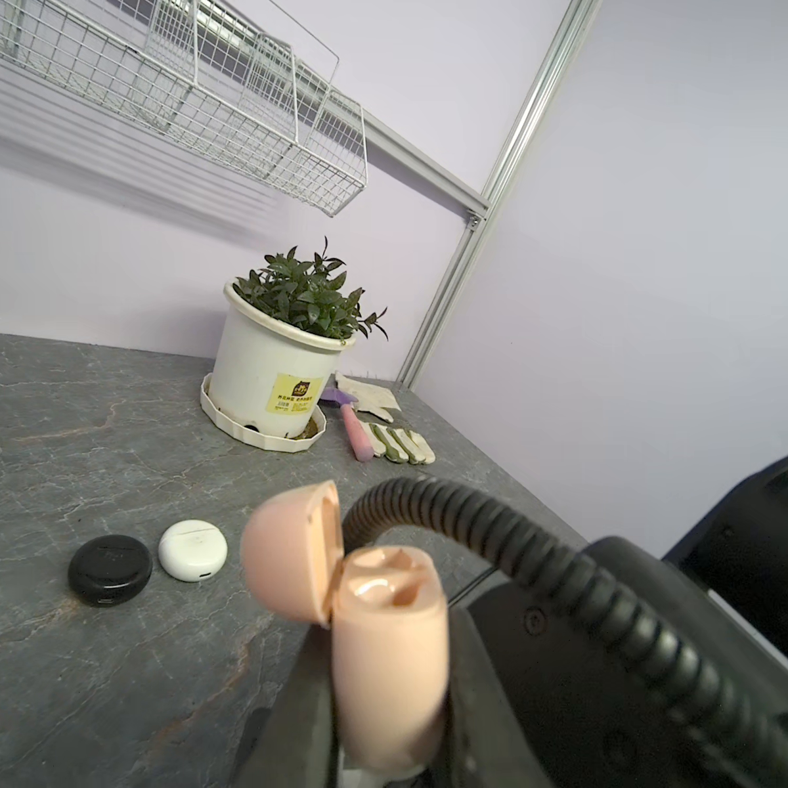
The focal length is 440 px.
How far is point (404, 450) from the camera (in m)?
0.667
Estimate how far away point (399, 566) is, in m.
0.080
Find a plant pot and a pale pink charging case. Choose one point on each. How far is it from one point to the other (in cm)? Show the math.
Plant pot: at (273, 362), depth ≈ 49.7 cm
Pale pink charging case: at (373, 595), depth ≈ 7.5 cm
Difference in the image plane ≈ 13.0 cm
Depth difference = 49.7 − 7.5 = 42.2 cm
Straight-line distance = √(difference in the image plane² + depth difference²) = √(13.0² + 42.2²) = 44.2 cm
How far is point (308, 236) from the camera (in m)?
0.738
